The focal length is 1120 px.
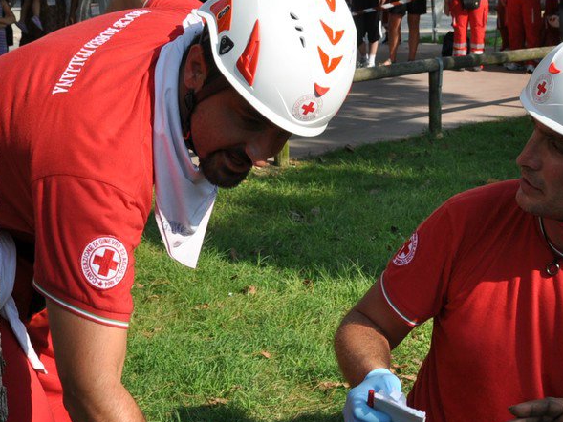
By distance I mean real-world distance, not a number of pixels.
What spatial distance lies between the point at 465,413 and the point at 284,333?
2.86 m

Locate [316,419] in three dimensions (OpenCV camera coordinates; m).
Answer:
(0.15, 0.90, 4.81)

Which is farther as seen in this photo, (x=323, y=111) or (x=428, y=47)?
(x=428, y=47)

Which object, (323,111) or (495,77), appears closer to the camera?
(323,111)

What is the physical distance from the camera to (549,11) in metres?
18.0

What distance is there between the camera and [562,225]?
9.41 feet

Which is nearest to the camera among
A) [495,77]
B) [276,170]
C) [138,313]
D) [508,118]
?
[138,313]

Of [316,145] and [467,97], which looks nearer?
[316,145]

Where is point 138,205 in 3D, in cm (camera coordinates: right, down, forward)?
(-33, -1, 262)

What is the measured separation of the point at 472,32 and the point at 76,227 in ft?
51.9

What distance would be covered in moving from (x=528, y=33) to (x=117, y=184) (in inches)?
654

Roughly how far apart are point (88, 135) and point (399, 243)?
4799 mm

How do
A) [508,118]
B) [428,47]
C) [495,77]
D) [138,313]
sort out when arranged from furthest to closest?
[428,47] → [495,77] → [508,118] → [138,313]

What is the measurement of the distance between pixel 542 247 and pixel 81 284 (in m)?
1.20

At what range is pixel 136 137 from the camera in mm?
2664

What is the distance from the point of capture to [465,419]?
9.75 ft

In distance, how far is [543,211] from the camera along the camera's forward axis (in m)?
2.79

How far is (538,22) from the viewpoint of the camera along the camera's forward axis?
59.7ft

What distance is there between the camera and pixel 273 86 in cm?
265

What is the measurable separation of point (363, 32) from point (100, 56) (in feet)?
49.4

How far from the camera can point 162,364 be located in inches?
214

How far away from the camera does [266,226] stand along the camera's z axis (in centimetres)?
788

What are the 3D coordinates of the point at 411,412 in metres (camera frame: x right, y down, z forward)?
(0.29, 0.46, 2.51)
